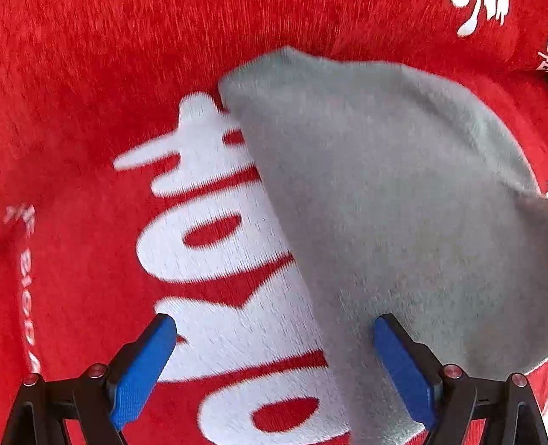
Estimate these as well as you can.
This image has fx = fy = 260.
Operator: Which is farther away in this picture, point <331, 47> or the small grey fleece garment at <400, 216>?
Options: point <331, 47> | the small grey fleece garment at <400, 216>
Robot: point <331, 47>
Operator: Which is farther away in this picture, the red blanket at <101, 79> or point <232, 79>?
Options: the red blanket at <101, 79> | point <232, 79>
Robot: point <232, 79>
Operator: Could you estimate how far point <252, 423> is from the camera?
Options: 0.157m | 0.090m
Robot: 0.157m
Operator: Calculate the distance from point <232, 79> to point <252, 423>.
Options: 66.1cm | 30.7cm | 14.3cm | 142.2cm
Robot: 30.7cm
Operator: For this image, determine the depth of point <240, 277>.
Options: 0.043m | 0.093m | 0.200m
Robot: 0.200m
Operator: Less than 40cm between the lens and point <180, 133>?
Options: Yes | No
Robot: Yes
